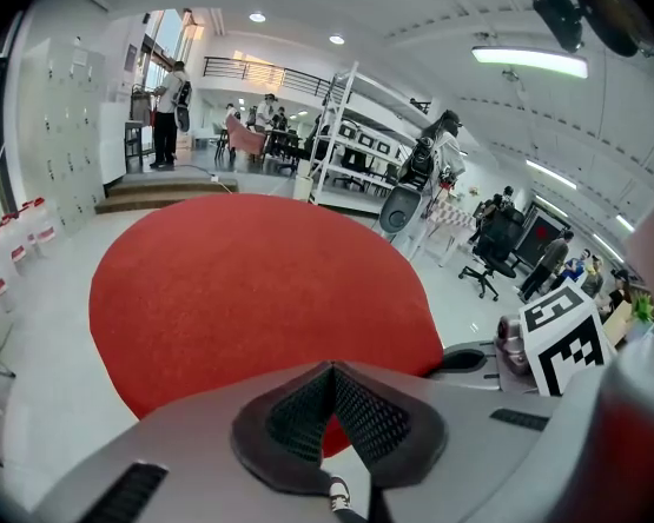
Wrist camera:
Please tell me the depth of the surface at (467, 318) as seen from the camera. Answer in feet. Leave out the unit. 4.5
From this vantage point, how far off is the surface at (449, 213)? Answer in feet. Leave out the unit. 5.1
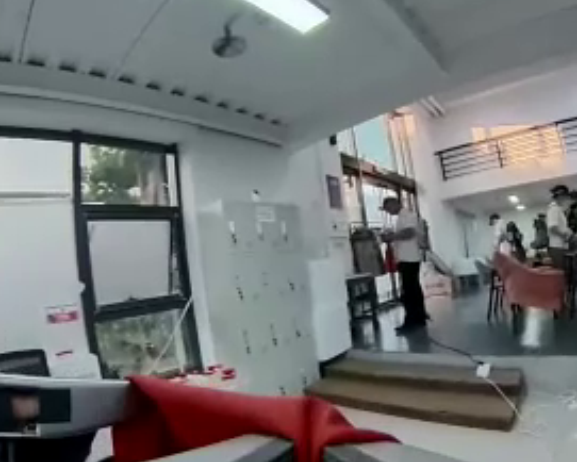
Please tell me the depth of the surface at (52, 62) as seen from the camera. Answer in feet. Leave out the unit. 6.5
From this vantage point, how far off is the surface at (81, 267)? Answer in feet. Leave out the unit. 7.5
